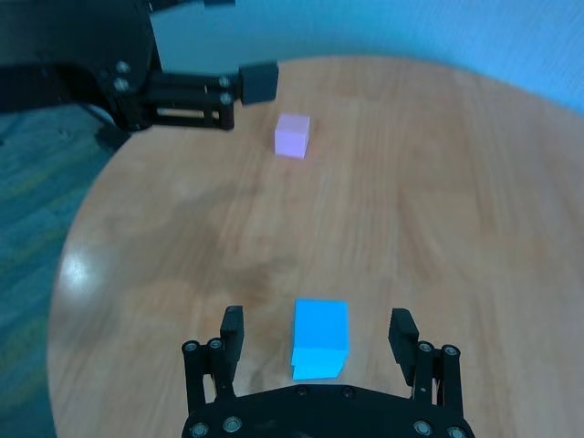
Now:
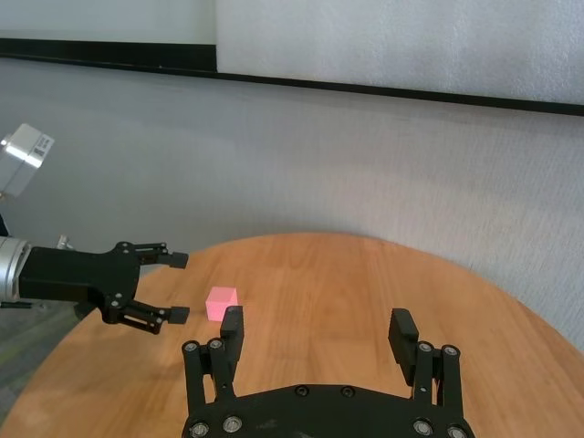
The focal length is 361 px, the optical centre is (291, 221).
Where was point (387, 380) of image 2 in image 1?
[492, 238]
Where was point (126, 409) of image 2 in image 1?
[197, 248]
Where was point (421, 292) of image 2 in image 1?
[528, 141]
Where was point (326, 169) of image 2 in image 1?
out of view
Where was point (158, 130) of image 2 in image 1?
out of view
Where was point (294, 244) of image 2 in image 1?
[367, 70]
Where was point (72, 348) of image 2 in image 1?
[121, 176]
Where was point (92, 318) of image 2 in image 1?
[137, 143]
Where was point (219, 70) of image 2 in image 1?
out of view
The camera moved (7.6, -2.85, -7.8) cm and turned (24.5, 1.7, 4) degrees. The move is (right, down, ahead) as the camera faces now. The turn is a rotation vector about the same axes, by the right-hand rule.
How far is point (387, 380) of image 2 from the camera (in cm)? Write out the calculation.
Match in image 1: (492, 238)
Lens distortion: small
Without the rotation = (492, 238) rotated by (-24.5, -1.7, -4) degrees = (506, 388)
Disparity in x = 506 - 387 = 119 px
Pixels from centre = 506 - 291 = 215 px
Depth = (focal length * move right - pixels from centre * move ahead) / disparity = (361 * 7.6 - 215 * (-7.8)) / 119 = (2743.6 - (-1677)) / 119 = 4420.6 / 119 = 37.1 cm
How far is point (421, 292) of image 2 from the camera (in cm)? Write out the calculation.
Match in image 1: (528, 141)
Lens distortion: small
Without the rotation = (528, 141) rotated by (-24.5, -1.7, -4) degrees = (510, 282)
Disparity in x = 510 - 421 = 89 px
Pixels from centre = 510 - 291 = 219 px
Depth = (focal length * move right - pixels from centre * move ahead) / disparity = (361 * 7.6 - 219 * (-7.8)) / 89 = (2743.6 - (-1708.2)) / 89 = 4451.8 / 89 = 50.0 cm
